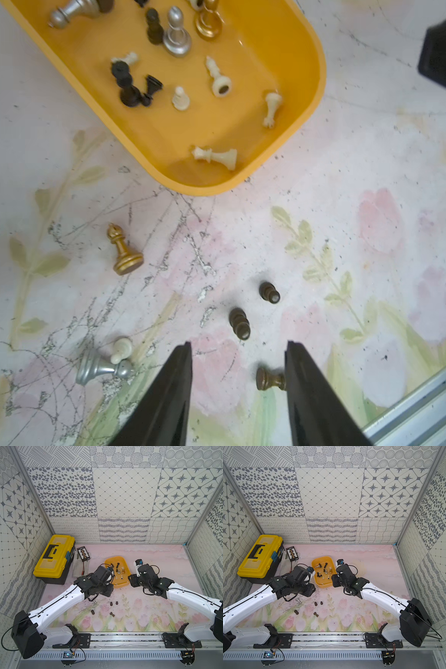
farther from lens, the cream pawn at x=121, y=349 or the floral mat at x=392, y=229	The floral mat
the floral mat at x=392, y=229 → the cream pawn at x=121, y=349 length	28.8 cm
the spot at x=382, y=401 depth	25.9 cm
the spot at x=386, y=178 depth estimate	26.5 cm
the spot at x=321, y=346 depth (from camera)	25.3 cm
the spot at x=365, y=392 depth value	25.7 cm
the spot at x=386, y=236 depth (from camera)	26.3 cm
